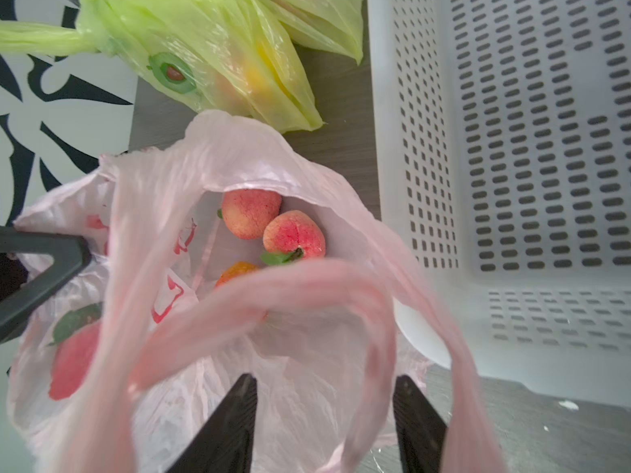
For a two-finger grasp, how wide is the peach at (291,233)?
Side to side, the width of the peach at (291,233) is about 0.037 m.

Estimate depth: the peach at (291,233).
The estimated depth of the peach at (291,233) from the camera is 0.257 m.

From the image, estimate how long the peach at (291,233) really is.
In the real world, the longest dimension of the peach at (291,233) is about 0.057 m.

